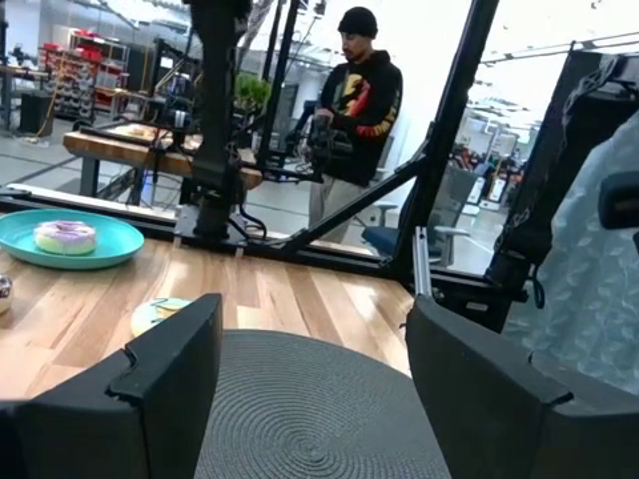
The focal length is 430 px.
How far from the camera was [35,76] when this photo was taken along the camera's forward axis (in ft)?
13.267

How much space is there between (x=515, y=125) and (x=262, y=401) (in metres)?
4.001

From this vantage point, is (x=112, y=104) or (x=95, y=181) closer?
(x=95, y=181)

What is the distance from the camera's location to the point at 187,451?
0.248 ft

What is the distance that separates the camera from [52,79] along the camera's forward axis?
160.87 inches

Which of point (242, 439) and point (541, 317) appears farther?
point (541, 317)

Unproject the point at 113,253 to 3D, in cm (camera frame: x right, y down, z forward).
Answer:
(-29.4, 2.0, 59.1)

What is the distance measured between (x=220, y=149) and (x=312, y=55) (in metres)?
2.632

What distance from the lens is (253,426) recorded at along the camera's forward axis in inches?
14.10

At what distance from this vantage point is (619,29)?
9.984ft

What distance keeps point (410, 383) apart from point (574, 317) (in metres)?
1.769

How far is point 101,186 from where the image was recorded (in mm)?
1846

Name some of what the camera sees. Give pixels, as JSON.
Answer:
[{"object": "person", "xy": [353, 113]}]

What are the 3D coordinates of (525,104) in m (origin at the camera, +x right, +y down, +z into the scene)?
(1.707, -1.129, 3.748)

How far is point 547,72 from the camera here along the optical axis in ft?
11.802

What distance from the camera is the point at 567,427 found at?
5.8 cm

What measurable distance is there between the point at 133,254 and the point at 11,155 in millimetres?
3993

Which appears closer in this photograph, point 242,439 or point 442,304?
point 242,439
